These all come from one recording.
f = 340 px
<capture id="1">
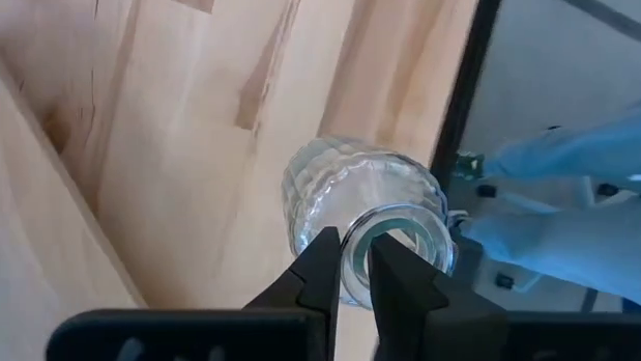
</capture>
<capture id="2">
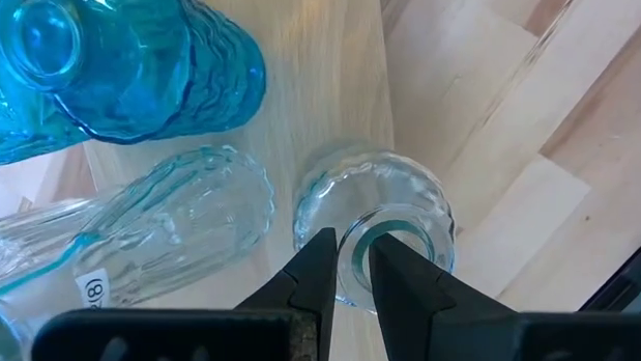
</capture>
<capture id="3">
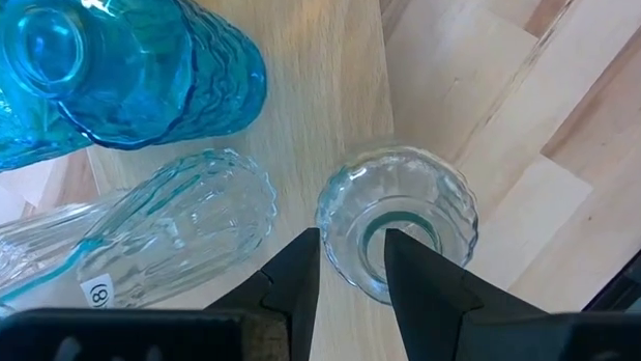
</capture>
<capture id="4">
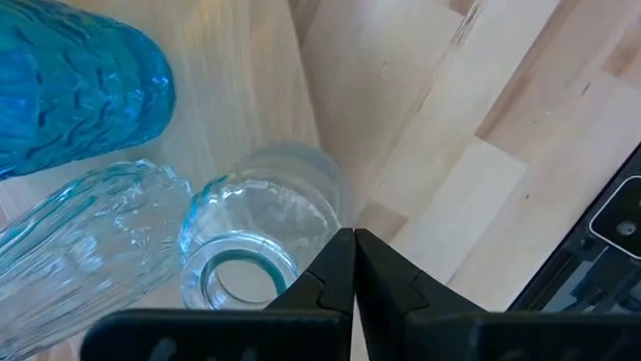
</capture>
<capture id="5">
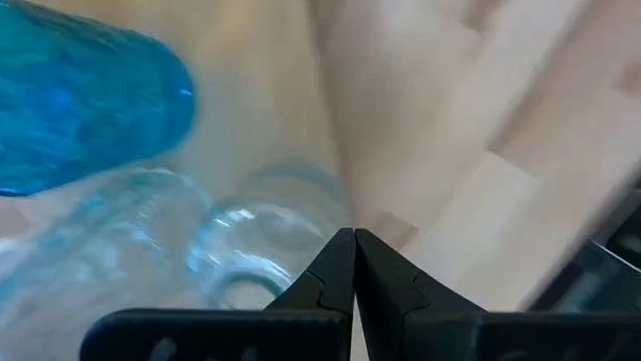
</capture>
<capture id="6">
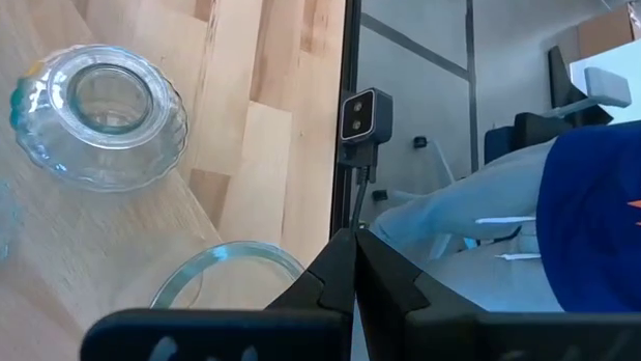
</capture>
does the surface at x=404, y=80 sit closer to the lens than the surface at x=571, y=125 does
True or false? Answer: false
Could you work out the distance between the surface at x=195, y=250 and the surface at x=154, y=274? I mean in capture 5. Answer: 3.3 cm
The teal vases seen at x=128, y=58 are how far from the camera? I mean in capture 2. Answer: 10.2 cm
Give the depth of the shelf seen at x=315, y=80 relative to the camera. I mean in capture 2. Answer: 19.0 cm
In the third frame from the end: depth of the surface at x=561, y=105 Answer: 20.8 cm
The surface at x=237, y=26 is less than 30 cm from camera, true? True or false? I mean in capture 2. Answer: true
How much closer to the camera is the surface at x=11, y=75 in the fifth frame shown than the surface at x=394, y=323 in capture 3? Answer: 12.0 cm
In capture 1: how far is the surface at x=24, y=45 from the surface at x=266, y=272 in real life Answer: 19.7 cm
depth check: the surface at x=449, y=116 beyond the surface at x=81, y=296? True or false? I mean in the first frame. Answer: true
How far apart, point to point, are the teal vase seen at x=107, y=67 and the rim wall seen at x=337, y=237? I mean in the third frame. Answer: 9.1 cm
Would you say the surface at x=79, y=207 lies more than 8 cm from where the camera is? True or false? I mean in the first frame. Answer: true
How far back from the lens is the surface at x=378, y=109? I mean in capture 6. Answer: 31.2 cm
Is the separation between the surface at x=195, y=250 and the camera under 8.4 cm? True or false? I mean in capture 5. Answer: false
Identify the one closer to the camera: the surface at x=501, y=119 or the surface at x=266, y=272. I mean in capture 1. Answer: the surface at x=266, y=272
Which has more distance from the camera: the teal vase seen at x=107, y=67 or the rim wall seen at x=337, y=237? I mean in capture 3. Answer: the rim wall
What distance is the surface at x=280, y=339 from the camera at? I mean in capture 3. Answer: 4.8 cm
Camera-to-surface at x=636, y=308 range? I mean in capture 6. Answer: 48.5 cm
